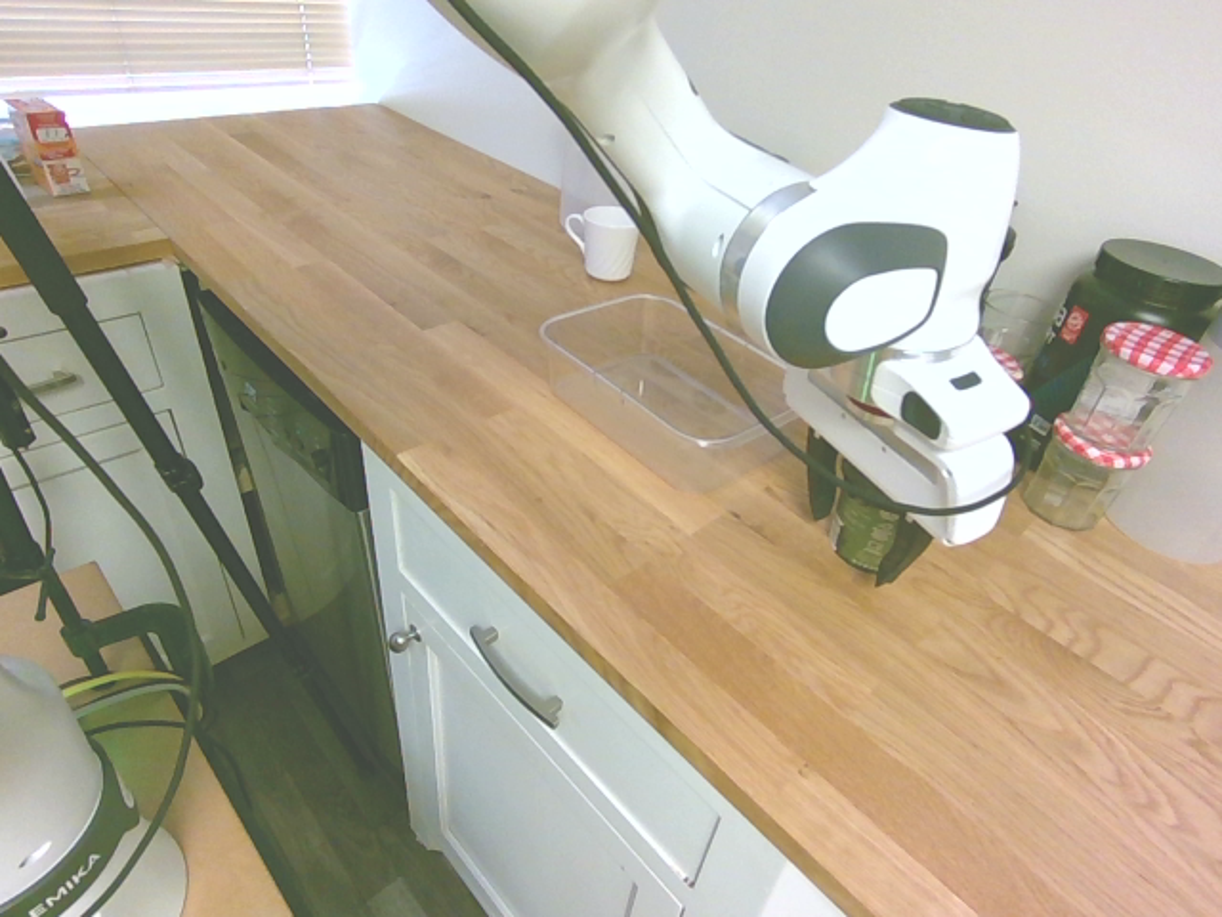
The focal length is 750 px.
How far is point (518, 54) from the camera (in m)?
0.28
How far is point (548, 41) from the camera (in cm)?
26.7
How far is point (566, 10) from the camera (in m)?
0.26
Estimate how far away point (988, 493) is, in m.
0.46
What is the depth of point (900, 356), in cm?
45.7
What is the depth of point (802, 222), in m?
0.38
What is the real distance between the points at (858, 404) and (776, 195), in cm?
17.1
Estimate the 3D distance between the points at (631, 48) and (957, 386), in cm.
26.9
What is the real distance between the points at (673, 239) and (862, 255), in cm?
12.8
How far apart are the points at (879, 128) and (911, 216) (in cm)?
5.4
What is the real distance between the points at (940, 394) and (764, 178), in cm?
16.6
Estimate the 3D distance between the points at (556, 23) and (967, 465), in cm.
34.0
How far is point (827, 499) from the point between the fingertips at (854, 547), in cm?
4.5
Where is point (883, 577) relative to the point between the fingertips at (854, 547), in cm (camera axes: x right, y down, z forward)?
0.8, 1.8, -4.4
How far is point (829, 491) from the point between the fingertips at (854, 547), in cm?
5.0
